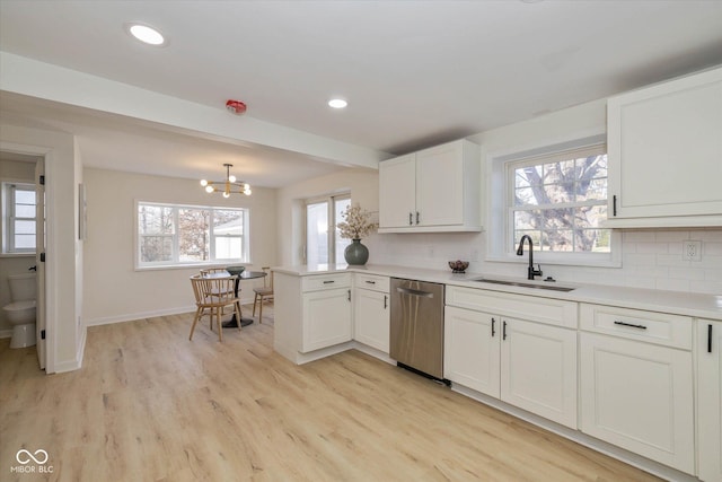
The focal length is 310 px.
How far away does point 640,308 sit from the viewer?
1714mm

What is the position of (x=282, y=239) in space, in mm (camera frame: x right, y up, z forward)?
(-1614, 23, 6367)

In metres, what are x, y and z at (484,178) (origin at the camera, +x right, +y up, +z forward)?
(1.22, 0.61, 3.04)

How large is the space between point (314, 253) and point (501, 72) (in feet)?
14.7

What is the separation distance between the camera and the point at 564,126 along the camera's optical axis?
8.32ft

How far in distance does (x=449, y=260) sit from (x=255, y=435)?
2375 mm

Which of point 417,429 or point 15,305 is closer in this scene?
point 417,429

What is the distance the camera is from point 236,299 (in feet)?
14.3

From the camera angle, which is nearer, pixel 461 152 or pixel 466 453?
pixel 466 453

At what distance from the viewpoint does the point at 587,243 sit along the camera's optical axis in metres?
2.55

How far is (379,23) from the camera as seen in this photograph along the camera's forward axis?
1.53 metres

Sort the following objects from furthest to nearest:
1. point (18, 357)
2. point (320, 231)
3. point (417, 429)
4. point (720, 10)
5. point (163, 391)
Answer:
point (320, 231) > point (18, 357) > point (163, 391) > point (417, 429) > point (720, 10)

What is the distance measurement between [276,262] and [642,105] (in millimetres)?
5952

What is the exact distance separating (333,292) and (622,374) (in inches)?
95.9

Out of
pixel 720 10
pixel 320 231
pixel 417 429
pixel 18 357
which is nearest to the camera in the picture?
pixel 720 10

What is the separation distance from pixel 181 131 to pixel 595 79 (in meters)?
3.02

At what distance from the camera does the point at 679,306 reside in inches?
63.8

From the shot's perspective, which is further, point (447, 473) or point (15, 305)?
point (15, 305)

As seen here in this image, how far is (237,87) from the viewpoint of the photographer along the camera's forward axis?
2174 millimetres

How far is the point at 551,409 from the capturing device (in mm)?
2062

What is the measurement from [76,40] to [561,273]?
11.7 feet

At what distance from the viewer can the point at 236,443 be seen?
2006 millimetres

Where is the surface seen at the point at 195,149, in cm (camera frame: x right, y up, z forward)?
(-192, 106, 360)
